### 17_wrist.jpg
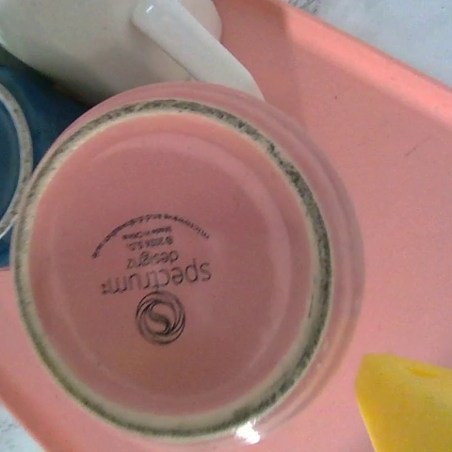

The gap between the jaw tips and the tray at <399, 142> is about 14.7cm.
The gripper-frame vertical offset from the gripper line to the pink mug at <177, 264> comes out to 3.0cm up.
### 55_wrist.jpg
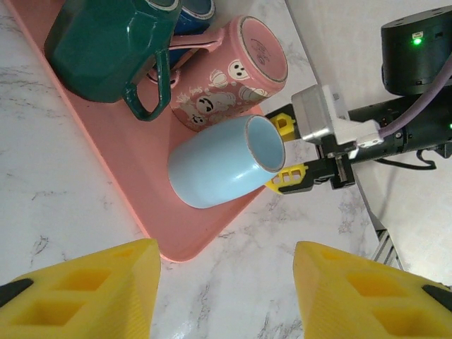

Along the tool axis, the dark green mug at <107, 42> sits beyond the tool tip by 15.2cm.
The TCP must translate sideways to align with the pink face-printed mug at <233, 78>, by 0.3cm right.
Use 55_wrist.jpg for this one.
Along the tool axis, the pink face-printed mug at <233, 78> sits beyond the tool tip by 20.6cm.
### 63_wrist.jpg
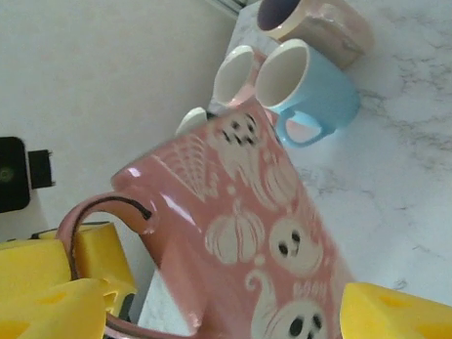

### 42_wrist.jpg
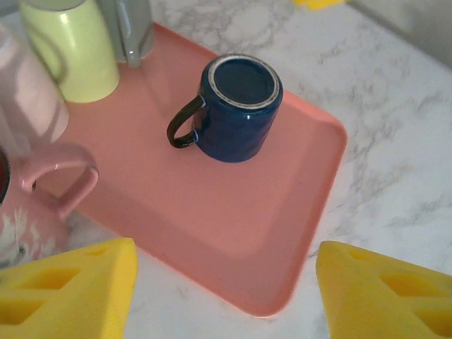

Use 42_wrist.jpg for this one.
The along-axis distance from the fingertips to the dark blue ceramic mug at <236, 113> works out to 17.6cm.
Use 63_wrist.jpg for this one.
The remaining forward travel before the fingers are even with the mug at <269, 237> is 5.7cm.
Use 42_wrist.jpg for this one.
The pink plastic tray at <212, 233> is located 18.6cm from the end effector's fingertips.
